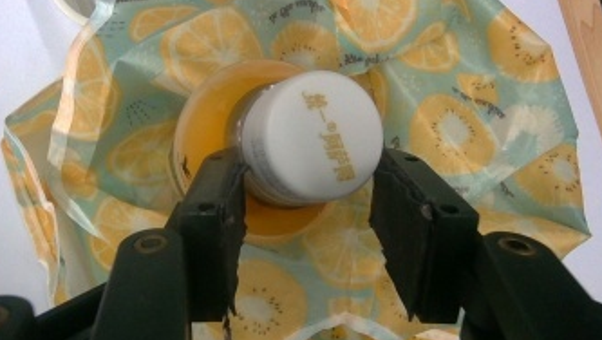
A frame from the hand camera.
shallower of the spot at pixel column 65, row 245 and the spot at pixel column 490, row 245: the spot at pixel column 490, row 245
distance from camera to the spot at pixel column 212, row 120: 124 mm
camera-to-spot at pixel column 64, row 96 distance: 168 mm
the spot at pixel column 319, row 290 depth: 185 mm
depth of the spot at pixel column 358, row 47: 209 mm
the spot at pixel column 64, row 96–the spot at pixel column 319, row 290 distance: 146 mm
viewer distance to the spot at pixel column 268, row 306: 182 mm
